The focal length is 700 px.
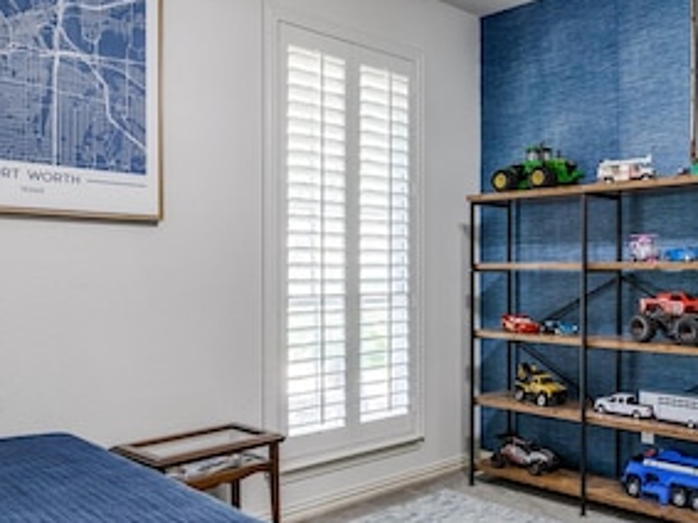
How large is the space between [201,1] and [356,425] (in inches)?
85.1

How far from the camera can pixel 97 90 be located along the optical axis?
302 cm

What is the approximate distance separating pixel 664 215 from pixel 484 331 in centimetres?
118

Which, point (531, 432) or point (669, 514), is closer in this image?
point (669, 514)

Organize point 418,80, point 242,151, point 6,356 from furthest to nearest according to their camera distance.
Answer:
1. point 418,80
2. point 242,151
3. point 6,356

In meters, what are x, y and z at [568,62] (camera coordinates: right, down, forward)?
(1.26, -1.14, 3.83)

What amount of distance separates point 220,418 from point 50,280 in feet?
3.02

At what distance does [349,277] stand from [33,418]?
1510 mm

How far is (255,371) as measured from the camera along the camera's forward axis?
344 centimetres

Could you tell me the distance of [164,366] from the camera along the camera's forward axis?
126 inches

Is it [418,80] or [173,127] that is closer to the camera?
[173,127]

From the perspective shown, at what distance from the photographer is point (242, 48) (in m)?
3.41

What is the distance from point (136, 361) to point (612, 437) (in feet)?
7.73

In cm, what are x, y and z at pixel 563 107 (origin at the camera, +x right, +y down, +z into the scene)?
(124, -89, 386)

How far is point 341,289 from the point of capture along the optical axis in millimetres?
3709

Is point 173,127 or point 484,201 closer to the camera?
point 173,127

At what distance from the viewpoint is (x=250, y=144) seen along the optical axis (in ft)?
11.2

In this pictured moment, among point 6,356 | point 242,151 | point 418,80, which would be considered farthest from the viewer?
point 418,80

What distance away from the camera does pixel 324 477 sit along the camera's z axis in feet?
11.9

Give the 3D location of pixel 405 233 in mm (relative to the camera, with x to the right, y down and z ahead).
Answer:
(345, -159, 3976)

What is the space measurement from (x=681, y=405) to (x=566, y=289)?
105 cm

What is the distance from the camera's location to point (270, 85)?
3.47 m

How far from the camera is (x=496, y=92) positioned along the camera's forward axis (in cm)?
428
